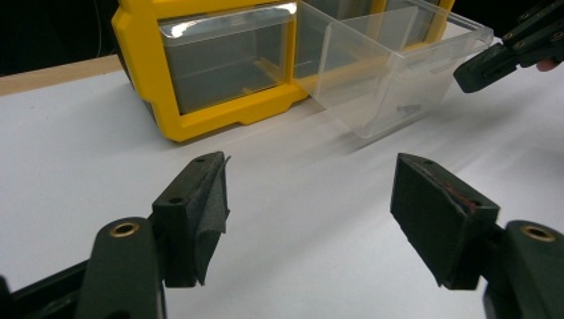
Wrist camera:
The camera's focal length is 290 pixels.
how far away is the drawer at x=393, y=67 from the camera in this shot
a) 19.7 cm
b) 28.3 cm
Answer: a
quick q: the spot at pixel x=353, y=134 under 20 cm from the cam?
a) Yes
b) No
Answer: b
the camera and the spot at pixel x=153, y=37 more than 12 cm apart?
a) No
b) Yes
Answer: b
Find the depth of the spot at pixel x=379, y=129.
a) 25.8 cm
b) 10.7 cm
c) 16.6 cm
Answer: a
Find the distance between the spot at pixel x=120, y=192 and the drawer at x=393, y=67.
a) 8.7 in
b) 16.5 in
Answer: a
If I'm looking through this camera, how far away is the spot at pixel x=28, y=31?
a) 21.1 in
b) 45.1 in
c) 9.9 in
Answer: b
